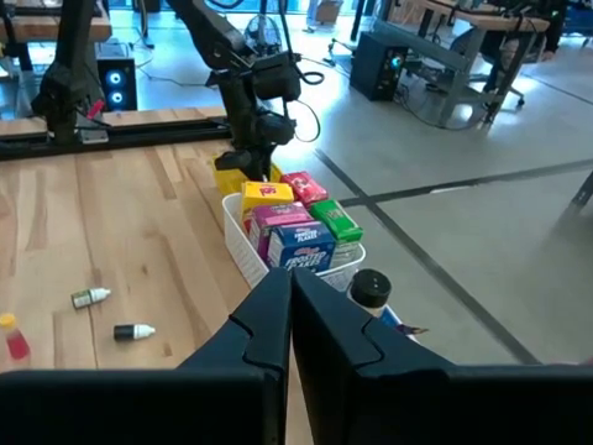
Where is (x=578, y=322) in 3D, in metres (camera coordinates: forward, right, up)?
(1.879, 1.238, -0.438)

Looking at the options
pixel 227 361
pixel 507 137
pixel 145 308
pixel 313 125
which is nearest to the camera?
pixel 227 361

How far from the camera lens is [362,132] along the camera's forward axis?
305.3 cm

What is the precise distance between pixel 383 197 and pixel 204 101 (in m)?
1.607

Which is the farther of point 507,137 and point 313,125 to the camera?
point 507,137

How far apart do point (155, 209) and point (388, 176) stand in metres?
2.118

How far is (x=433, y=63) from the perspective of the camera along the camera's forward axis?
11.642 feet

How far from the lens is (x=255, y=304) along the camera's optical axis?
8.0 cm

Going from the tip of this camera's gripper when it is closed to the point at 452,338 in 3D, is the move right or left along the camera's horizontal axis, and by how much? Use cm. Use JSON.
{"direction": "right", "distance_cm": 62.3}

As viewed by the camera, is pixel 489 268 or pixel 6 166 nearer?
pixel 6 166

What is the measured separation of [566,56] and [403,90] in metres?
3.181

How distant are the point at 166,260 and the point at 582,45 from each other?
6.955 metres

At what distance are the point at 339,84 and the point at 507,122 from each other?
149.4 centimetres

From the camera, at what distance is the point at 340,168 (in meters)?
2.595

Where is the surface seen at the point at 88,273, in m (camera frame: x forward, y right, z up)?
(0.549, -0.297, -0.073)

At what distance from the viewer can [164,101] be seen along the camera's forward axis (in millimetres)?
2971

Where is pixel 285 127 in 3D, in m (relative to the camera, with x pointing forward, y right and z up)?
(0.661, -0.019, 0.155)

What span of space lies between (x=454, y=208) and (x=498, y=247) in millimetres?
348

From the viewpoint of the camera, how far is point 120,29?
417.1 cm

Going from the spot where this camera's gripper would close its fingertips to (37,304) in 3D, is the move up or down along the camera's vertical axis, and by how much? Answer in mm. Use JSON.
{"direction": "down", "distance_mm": 90}

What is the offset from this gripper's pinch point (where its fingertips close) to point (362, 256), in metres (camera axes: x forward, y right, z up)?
(0.434, 0.086, -0.027)

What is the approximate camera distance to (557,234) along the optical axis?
2.406 metres

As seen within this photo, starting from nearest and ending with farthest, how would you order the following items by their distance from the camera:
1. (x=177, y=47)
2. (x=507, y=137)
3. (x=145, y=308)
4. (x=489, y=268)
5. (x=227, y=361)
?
(x=227, y=361)
(x=145, y=308)
(x=489, y=268)
(x=507, y=137)
(x=177, y=47)

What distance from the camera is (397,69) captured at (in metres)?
3.464

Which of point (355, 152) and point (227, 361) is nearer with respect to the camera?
point (227, 361)

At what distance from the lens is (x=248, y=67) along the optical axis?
617 mm

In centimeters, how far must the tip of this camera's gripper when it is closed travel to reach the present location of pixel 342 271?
42.1
